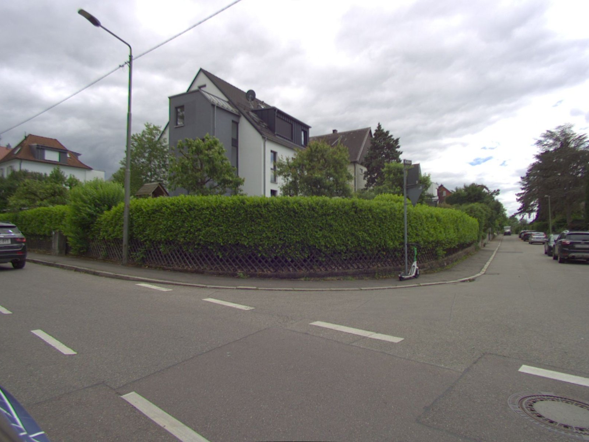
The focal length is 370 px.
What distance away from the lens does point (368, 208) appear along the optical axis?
12.3 meters

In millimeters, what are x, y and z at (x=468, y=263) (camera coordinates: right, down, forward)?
(9312, 2216, 19519)

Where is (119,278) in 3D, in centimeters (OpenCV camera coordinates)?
(-498, 158, 1054)

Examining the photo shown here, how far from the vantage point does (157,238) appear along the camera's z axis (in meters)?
12.3

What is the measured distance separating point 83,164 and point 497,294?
58.4 m

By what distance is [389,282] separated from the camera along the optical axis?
1173 centimetres

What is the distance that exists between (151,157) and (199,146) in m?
14.0

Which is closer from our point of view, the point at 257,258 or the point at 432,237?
the point at 257,258

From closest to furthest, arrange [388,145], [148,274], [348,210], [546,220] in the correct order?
[148,274], [348,210], [388,145], [546,220]

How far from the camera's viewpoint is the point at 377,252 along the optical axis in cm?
1233

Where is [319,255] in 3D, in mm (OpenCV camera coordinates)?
(783, 1038, 11370)

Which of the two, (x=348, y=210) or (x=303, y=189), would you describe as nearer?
(x=348, y=210)

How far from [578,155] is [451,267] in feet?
174

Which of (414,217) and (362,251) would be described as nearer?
(362,251)

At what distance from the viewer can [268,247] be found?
11.0 meters

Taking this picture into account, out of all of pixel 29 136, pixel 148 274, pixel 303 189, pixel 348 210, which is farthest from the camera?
pixel 29 136

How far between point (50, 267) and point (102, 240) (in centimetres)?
198

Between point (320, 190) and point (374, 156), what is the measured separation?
24712 millimetres

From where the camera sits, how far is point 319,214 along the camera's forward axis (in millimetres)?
11445

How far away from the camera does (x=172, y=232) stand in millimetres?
11909

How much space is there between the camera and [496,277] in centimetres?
1392

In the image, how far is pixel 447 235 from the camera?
16.0 m

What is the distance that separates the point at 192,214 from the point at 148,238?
7.14 ft
